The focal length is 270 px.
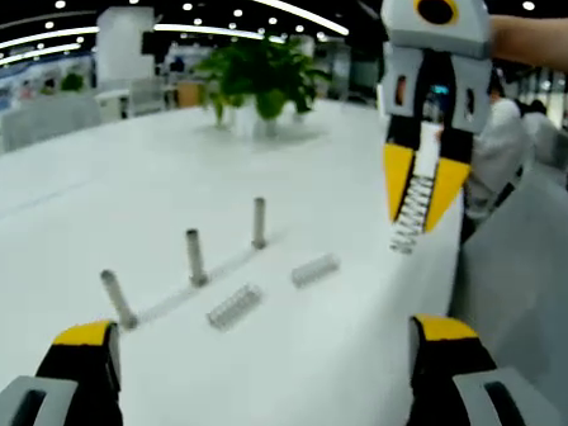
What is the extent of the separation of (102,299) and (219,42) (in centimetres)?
638.2

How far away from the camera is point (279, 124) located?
895mm

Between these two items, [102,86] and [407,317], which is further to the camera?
[102,86]

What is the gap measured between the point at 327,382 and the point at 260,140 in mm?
631

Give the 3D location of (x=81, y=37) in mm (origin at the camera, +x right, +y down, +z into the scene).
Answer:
(-4168, -3669, 3522)

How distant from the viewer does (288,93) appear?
2.115 ft

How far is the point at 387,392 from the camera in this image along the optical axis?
155 mm

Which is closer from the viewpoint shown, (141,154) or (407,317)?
(407,317)

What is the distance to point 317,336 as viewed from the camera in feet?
0.664

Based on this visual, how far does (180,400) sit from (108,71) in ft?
17.348

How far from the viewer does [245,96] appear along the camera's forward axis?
2.130 feet

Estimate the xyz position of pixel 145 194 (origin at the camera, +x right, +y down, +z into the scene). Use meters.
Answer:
(-0.219, -0.027, 0.386)

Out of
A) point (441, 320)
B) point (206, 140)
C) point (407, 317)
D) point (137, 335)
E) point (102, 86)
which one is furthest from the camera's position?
point (102, 86)

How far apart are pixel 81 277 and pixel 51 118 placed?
3.026 feet

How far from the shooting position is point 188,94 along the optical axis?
379.4 centimetres

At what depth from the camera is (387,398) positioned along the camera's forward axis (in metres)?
0.151

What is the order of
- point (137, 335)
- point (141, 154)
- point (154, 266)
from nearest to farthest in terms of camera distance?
point (137, 335) < point (154, 266) < point (141, 154)

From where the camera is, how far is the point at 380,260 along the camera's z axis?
29.4cm

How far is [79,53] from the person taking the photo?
11.871ft

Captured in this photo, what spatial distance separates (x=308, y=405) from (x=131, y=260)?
0.225 meters

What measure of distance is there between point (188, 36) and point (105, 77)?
2.154 m

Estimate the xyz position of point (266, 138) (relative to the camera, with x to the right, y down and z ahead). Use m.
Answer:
(-0.045, -0.203, 0.716)

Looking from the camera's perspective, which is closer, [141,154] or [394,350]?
[394,350]
